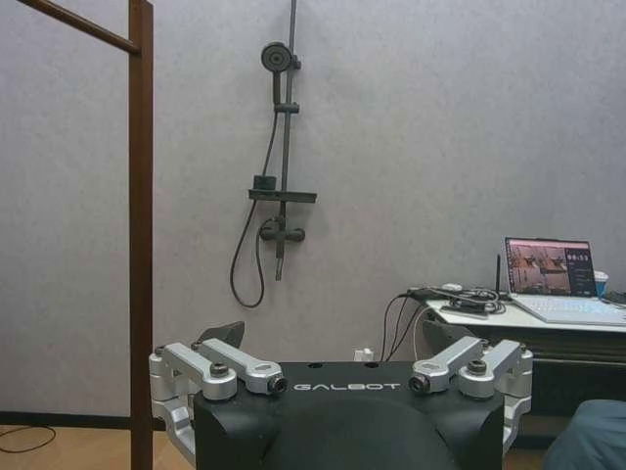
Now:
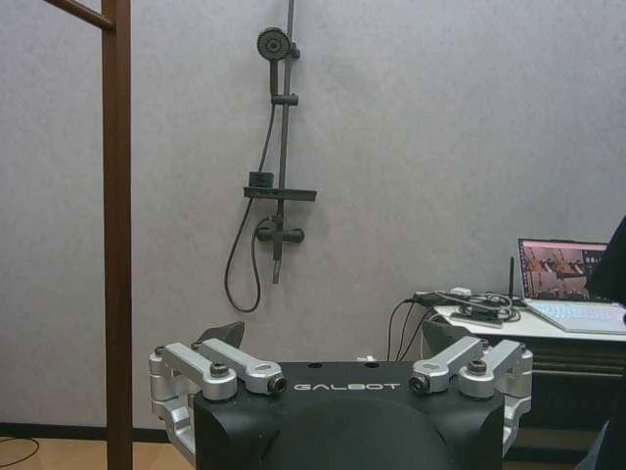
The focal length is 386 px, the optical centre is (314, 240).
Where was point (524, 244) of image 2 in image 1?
[511, 242]
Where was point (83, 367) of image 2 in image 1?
[97, 360]
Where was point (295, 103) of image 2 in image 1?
[297, 111]
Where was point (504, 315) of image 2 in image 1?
[490, 308]
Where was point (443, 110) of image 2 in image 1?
[435, 117]
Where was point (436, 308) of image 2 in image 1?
[428, 302]
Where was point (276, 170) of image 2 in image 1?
[278, 174]
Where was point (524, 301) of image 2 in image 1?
[510, 295]
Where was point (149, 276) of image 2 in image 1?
[159, 274]
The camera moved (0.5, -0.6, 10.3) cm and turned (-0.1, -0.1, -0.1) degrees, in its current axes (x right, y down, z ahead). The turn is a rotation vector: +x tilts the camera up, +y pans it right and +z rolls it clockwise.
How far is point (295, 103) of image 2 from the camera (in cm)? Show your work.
Same point in image 1: (297, 111)
Lens distortion: small
Without the rotation = (297, 111) rotated by (0.1, 0.1, 0.1) degrees = (298, 110)
Disparity in y = 110 - 103 = 7 px, too small to triangulate
Depth ~ 149.1 cm
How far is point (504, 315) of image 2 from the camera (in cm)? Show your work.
Same point in image 1: (490, 308)
Lens distortion: small
Without the rotation = (490, 308) rotated by (0.1, 0.1, 0.1) degrees = (491, 308)
Disparity in x = 491 - 504 = -13 px
Pixels from centre = 491 - 314 = 177 px
Depth = (focal length * move right - pixels from centre * move ahead) / disparity = (386 * 0.5 - 177 * 10.3) / (-13) = (193 - 1823.1) / (-13) = -1630.1 / (-13) = 125.4 cm
